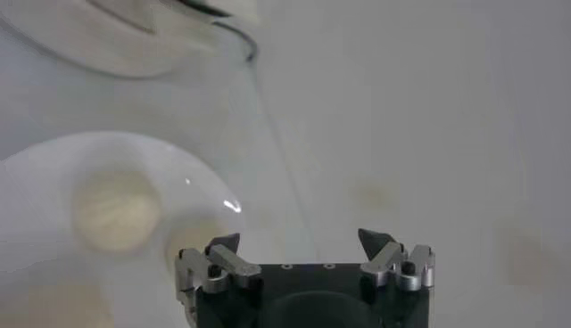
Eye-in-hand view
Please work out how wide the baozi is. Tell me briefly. About 3.3 inches, judging by the image.
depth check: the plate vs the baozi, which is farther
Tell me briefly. That would be the baozi.
